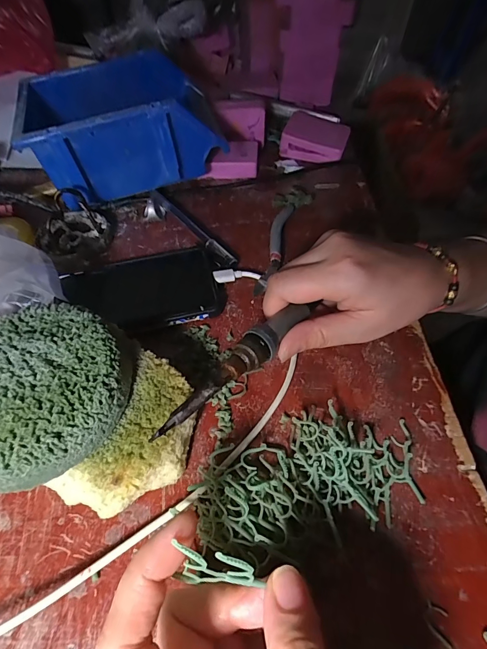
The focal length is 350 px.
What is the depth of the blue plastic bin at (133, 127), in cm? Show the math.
Endpoints: (14, 149), (209, 104)
Physical span ≈ 19.9 cm
Span in the image = √((209 - 14)² + (149 - 104)²) = 200 px
Depth = focal length · physical span / span in the image = 350 · 19.9 / 200 = 34.8 cm
